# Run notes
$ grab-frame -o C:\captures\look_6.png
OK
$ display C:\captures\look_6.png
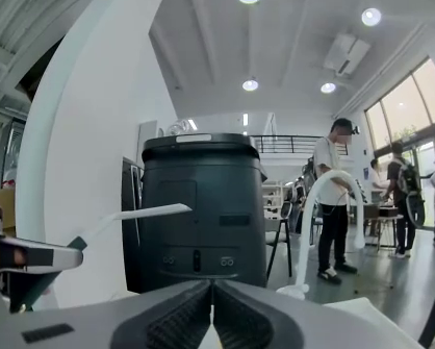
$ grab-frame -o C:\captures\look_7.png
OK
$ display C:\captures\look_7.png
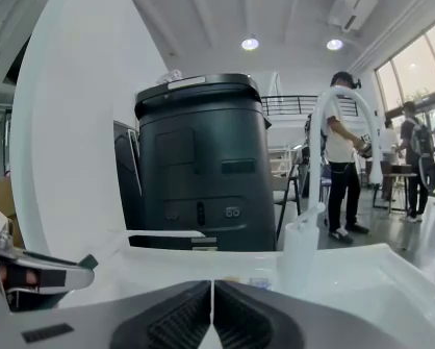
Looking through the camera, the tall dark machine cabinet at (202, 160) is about 55 cm away.
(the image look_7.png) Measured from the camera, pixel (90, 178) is 33 cm away.
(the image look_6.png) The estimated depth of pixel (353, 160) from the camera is 482 cm.
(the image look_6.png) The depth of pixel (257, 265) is 54 cm.
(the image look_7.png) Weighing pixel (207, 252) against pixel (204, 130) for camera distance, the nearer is pixel (207, 252).
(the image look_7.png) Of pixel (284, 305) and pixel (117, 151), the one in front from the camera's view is pixel (284, 305).
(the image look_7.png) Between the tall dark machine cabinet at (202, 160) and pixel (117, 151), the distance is 54 cm.
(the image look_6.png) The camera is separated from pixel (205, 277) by 51 cm.
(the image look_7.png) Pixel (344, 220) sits 141 cm from the camera.
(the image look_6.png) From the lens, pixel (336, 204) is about 124 cm away.
